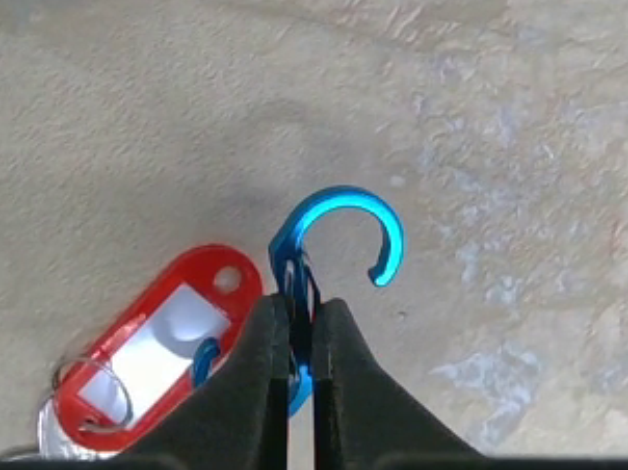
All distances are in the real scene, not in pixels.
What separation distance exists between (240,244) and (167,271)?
1.5cm

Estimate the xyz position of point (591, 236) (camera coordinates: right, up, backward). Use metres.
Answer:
(0.067, 0.000, -0.198)

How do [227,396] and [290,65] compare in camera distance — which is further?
[290,65]

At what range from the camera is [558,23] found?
0.174 m

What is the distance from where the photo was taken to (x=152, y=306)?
158mm

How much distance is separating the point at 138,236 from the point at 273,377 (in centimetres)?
6.0

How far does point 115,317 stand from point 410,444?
89 mm

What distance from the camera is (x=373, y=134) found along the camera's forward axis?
0.166m

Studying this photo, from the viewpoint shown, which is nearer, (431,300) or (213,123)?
(213,123)

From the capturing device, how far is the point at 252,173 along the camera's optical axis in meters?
0.159

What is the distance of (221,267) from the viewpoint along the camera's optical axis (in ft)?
0.529

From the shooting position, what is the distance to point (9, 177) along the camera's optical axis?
14.2 centimetres

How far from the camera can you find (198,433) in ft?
0.280

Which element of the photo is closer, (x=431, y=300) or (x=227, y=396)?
(x=227, y=396)

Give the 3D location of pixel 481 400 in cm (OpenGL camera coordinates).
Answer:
(4.1, -4.1, -20.1)

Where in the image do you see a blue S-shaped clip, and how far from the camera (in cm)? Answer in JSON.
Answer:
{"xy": [339, 240], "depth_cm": 17.1}

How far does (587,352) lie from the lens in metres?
0.210

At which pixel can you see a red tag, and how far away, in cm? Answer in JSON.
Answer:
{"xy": [150, 346], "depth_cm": 15.9}
